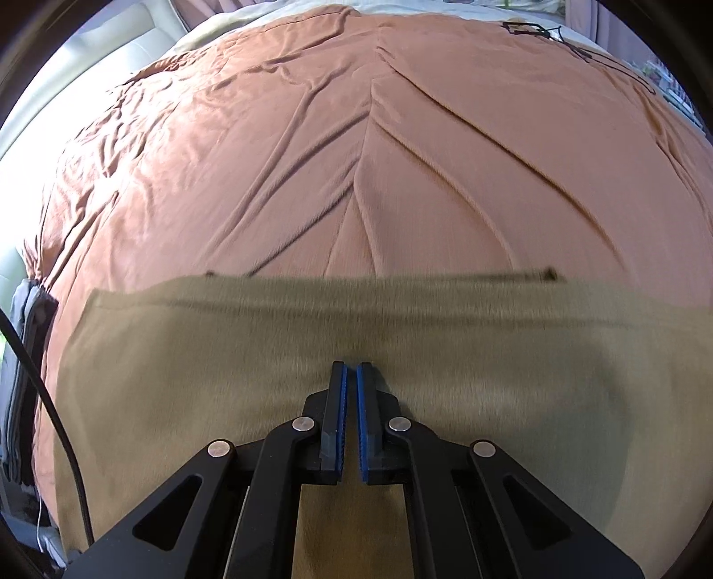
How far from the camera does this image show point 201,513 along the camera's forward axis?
0.045 metres

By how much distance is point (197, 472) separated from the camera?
0.054 metres

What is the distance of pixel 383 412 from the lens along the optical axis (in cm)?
8.7

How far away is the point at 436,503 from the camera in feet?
0.166

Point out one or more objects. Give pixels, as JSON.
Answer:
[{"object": "black cable", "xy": [48, 401]}, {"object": "orange-brown blanket", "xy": [356, 156]}]

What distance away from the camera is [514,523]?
41 mm

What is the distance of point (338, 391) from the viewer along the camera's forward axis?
0.093 m

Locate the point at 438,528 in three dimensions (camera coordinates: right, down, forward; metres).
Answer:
(0.018, 0.047, 0.044)

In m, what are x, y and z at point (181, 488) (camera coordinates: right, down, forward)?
(-0.042, 0.045, 0.050)

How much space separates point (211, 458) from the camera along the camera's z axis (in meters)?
0.059

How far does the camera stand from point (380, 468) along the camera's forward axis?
0.221 feet
